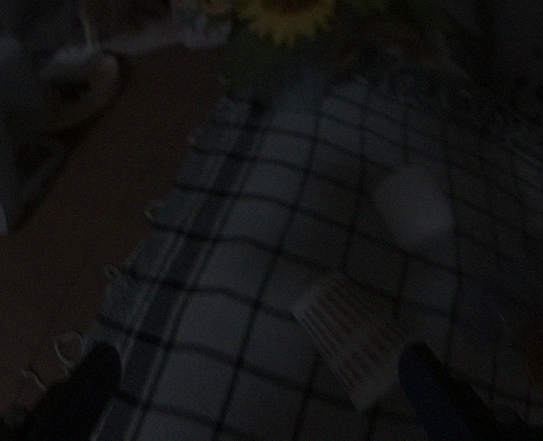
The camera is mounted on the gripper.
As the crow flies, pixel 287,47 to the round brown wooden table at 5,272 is 36.2 cm.
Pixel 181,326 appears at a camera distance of 26.5 cm.
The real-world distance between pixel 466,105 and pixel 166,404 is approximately 53.9 cm.
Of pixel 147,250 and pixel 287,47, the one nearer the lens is pixel 287,47.
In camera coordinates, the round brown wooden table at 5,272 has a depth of 28.1 cm.
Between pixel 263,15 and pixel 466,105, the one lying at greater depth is pixel 466,105.
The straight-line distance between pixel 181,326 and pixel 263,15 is 27.1 cm.
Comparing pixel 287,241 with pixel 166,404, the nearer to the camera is pixel 166,404.
